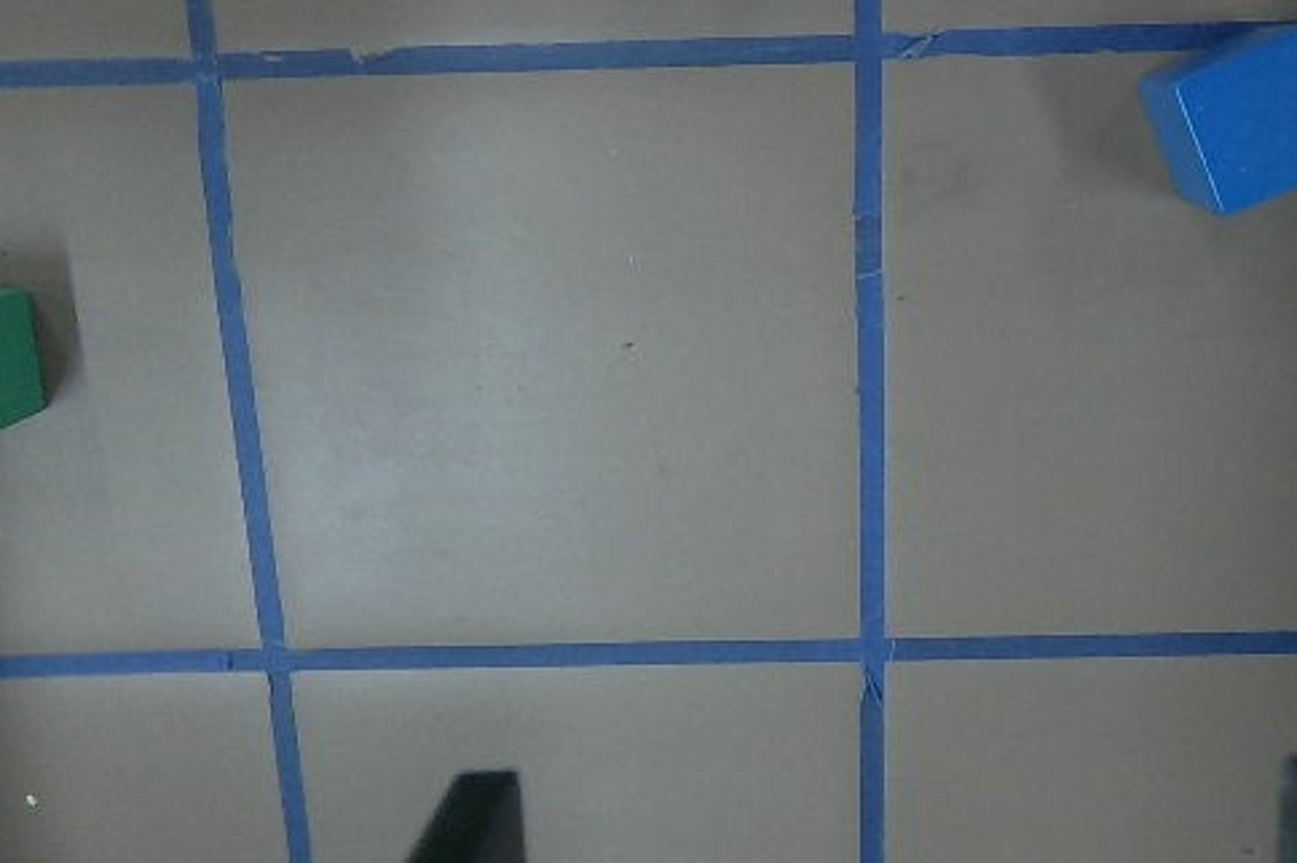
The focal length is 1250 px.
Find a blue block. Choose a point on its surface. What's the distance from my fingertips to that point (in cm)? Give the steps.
Where the fingertips would meet: pixel (893, 791), depth ≈ 16.0 cm
Blue block: pixel (1252, 121), depth ≈ 40.9 cm
Forward = object depth − fingertip depth = 40.9 − 16.0 = 24.9 cm
Right of the fingertips ≈ 13.6 cm
Down from the fingertips ≈ -13.0 cm
Distance = √(forward² + right² + down²) = √(24.9² + 13.6² + (-13.0)²) = 31.2 cm
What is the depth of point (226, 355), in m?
0.48
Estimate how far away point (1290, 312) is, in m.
0.47
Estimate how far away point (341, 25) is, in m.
0.46
